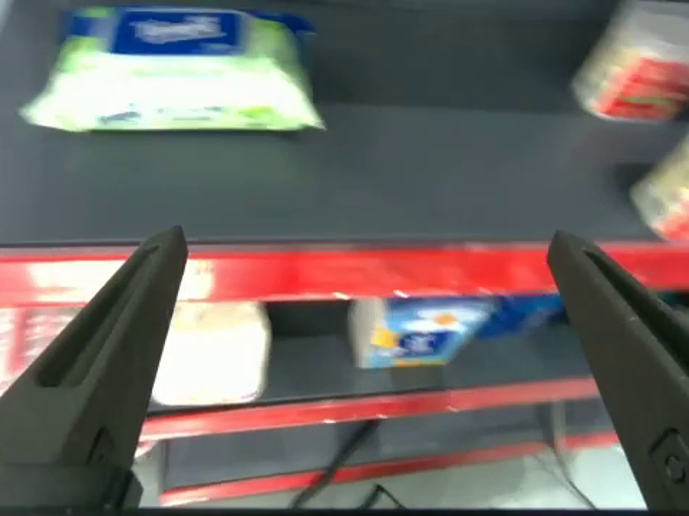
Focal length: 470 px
<question>Of the wipes pack at pixel (171, 70) and point (194, 457), which is a longer way from the camera? Format: JSON</question>
<answer>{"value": "point (194, 457)"}</answer>
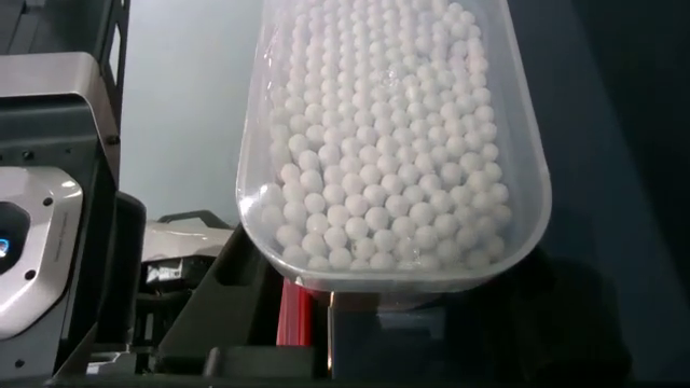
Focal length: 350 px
<question>Of point (105, 197) and point (160, 196), which is a longer way from the camera? Format: JSON</question>
<answer>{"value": "point (160, 196)"}</answer>
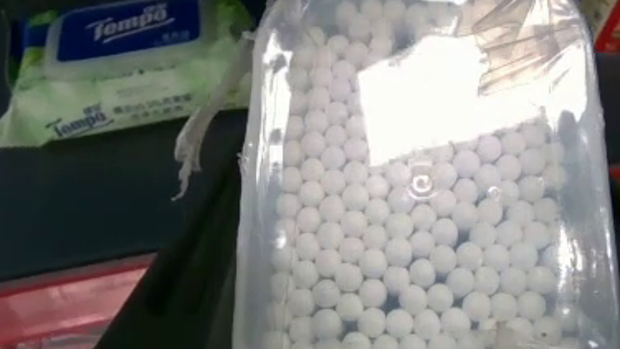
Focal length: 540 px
<question>Of point (40, 159) and point (538, 210), which is a longer way from the camera? Format: JSON</question>
<answer>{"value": "point (40, 159)"}</answer>
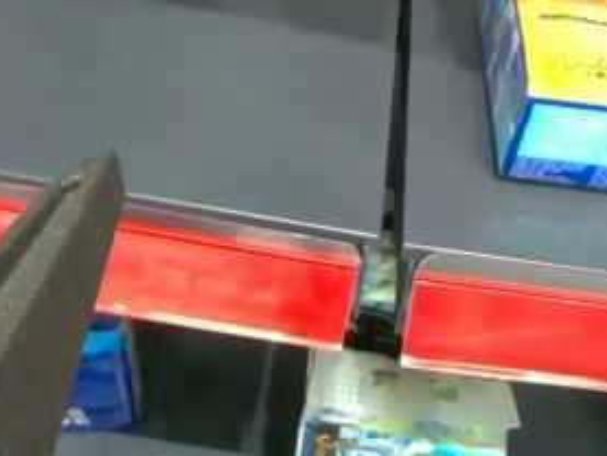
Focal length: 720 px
<question>Of point (237, 323) and point (459, 132), which is a longer way from the camera? Format: JSON</question>
<answer>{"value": "point (459, 132)"}</answer>
